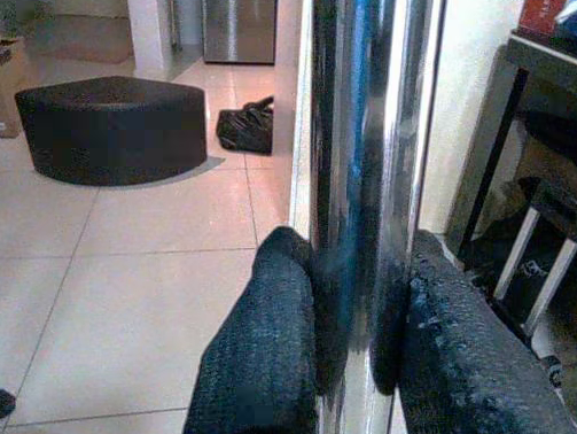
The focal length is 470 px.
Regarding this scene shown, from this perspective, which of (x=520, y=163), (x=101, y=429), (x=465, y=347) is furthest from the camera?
(x=520, y=163)

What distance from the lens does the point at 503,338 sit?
0.213ft

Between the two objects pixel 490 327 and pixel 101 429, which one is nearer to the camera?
pixel 490 327

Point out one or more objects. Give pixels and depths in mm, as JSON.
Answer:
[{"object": "chrome pole", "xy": [360, 177], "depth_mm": 71}]

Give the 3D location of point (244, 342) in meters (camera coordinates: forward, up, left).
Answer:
(0.064, -0.017, 0.006)

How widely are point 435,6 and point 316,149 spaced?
0.028 m

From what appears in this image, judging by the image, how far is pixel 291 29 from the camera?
1195 millimetres

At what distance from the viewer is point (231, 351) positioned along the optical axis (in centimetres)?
6.3

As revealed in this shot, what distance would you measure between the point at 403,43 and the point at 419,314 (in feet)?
0.143

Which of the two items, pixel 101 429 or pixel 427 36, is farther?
pixel 101 429

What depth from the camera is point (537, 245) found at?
1005mm

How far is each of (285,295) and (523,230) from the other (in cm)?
103.5

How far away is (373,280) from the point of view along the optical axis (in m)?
0.075

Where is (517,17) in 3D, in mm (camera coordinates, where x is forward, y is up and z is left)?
(1088, 485, -558)

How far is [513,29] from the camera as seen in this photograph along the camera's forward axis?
1.102 m

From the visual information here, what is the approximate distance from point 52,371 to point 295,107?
84.6cm

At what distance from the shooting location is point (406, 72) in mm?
68

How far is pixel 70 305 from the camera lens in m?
1.194
